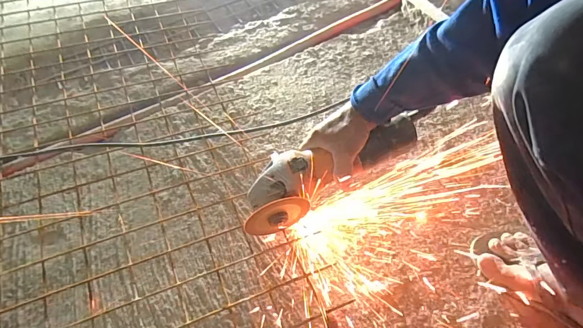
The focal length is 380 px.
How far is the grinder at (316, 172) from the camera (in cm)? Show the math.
Edge pixels: (243, 226), (411, 115)
Physical size ≈ 29.2 cm
Size in pixels = sqrt((411 - 243)^2 + (226 - 115)^2) = 201 px
Depth = focal length * physical size / size in pixels = 380 * 29.2 / 201 = 55.2 cm
